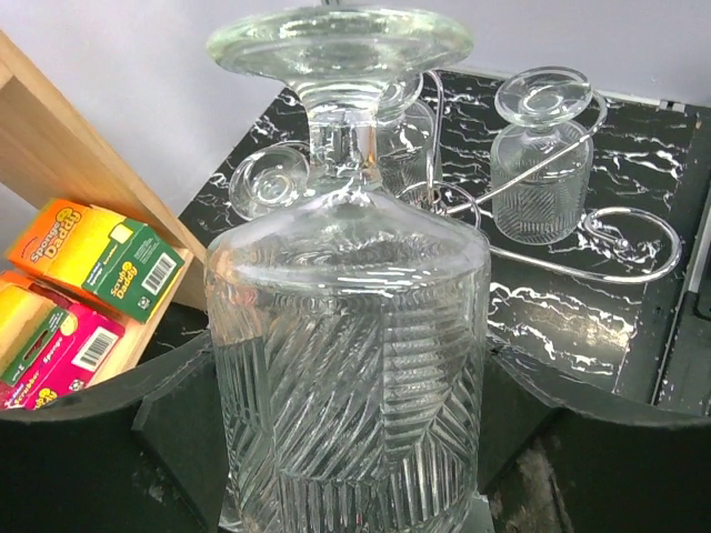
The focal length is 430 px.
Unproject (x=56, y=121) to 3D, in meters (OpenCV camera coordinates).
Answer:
(-0.208, -0.103, 0.296)

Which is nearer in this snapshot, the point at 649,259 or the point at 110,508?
the point at 110,508

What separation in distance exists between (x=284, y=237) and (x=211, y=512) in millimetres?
75

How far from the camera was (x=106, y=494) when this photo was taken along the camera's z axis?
0.212 feet

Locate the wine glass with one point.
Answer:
[350,366]

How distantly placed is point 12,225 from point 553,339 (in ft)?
2.23

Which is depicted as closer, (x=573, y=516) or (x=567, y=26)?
(x=573, y=516)

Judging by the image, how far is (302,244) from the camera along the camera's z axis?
8.5 cm

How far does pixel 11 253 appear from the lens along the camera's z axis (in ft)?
1.25

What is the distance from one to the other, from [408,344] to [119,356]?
0.39 m

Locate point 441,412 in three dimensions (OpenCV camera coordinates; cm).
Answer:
(1.7, 2.9, 8.9)

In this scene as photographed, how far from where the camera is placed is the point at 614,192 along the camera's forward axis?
0.61m

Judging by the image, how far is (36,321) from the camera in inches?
14.00

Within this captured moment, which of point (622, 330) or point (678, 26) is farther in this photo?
point (678, 26)

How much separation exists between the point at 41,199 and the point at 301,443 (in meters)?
0.49

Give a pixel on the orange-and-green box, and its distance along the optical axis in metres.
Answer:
(107, 261), 0.354 metres

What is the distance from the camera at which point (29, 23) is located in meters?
0.48

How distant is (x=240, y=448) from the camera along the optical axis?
9.3cm

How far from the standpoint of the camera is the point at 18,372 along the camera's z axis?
0.35 meters
